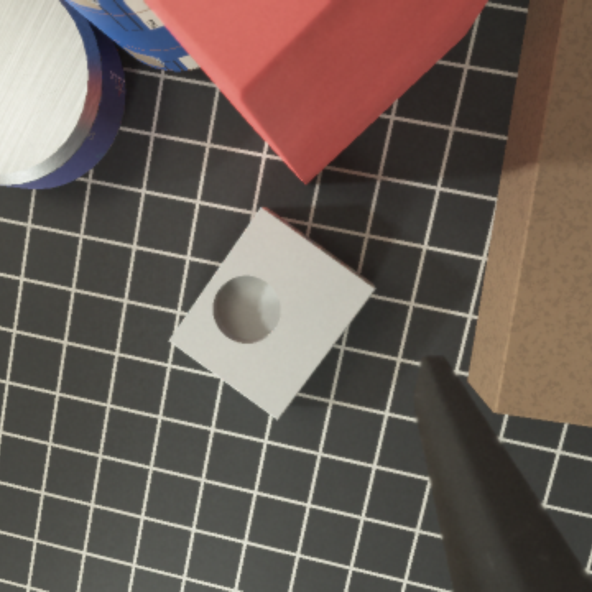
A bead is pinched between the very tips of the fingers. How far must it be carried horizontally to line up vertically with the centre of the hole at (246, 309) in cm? 0.7 cm
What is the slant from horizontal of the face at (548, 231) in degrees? 0°
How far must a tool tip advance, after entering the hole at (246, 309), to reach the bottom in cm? 0.9 cm
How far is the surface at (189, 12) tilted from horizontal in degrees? 0°
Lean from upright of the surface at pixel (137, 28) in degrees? 0°
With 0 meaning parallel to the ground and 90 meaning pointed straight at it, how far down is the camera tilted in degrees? 82°
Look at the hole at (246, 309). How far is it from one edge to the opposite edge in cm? 2.9 cm
